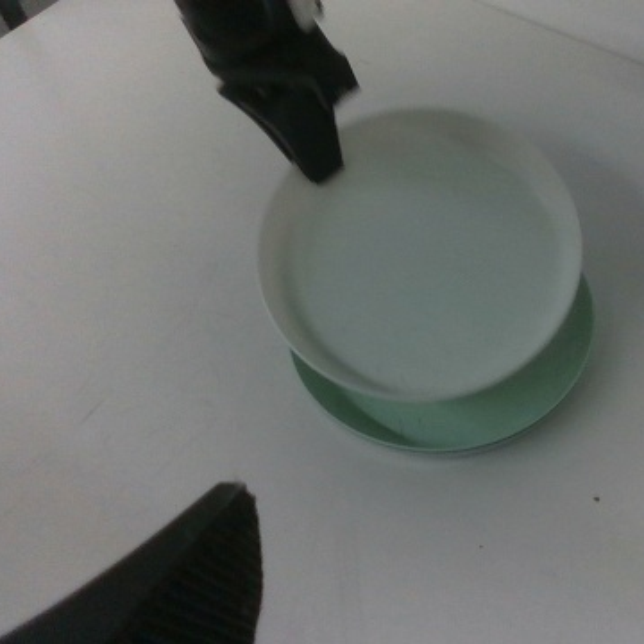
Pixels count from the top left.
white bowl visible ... True
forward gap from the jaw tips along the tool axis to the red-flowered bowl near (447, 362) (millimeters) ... Not visible
